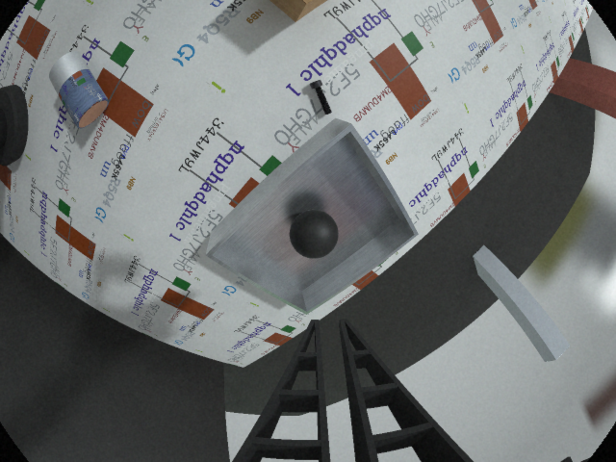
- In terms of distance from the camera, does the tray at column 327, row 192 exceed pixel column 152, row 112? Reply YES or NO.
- YES
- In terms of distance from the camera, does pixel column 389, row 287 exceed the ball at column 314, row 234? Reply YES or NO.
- YES
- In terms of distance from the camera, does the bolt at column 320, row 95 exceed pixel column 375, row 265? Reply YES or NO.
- NO
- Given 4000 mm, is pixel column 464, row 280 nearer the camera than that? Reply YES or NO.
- YES
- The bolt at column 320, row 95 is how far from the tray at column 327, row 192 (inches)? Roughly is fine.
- 3 in
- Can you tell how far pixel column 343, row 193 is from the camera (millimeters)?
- 205 mm
